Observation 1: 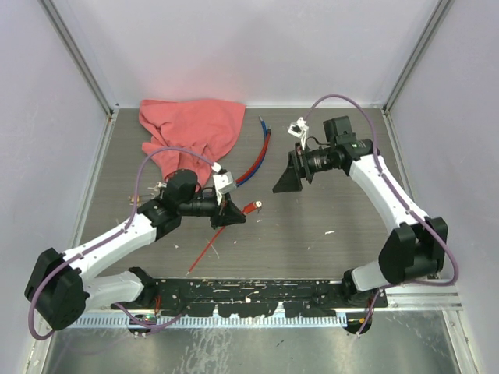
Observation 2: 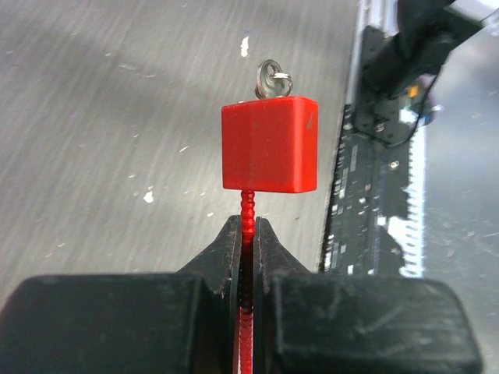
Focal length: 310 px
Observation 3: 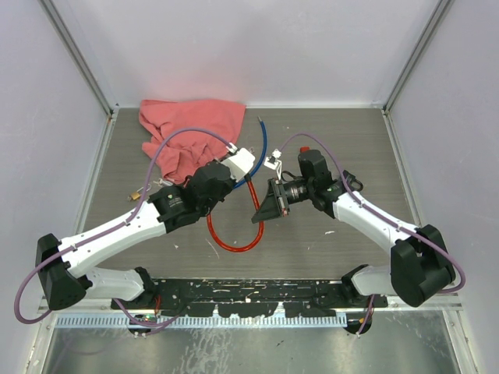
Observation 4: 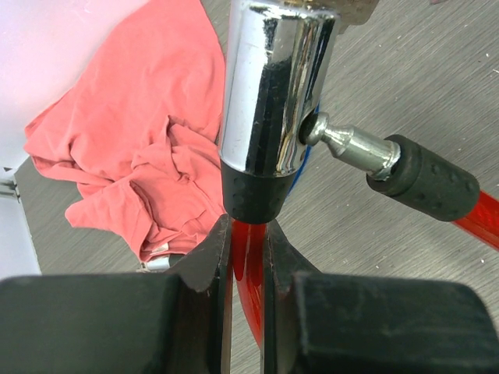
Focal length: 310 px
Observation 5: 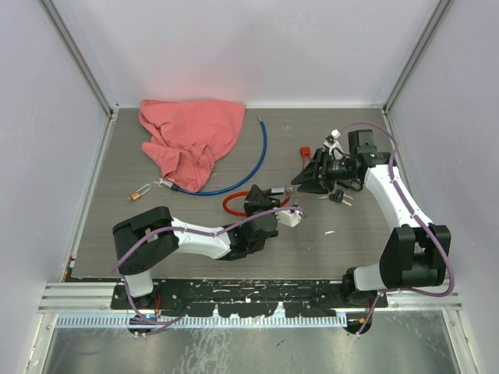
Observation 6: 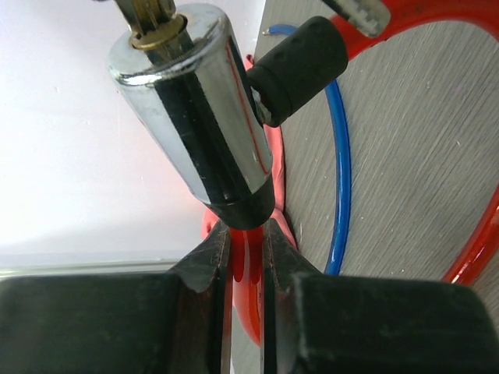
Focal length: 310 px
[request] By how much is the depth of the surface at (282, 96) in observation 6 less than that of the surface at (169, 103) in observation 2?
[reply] 10.5 inches.
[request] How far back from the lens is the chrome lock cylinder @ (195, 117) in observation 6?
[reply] 2.4 inches.
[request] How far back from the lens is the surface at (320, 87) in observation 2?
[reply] 16.4 inches.
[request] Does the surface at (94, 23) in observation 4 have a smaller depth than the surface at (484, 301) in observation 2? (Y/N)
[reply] N.
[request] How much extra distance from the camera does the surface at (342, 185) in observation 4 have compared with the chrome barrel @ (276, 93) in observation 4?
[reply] 11.0 inches.
